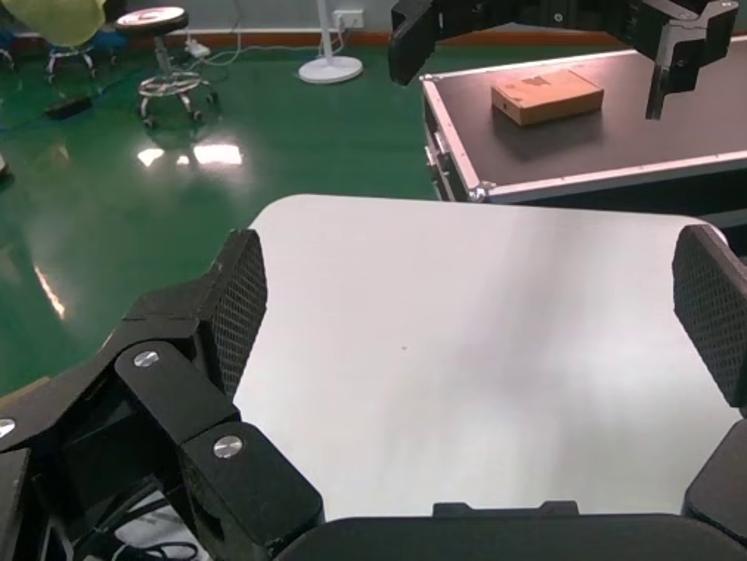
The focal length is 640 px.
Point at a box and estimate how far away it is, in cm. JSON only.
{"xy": [548, 96], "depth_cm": 163.3}
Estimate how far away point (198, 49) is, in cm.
354.7
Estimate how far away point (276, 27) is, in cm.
367.1
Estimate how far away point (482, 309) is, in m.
0.672
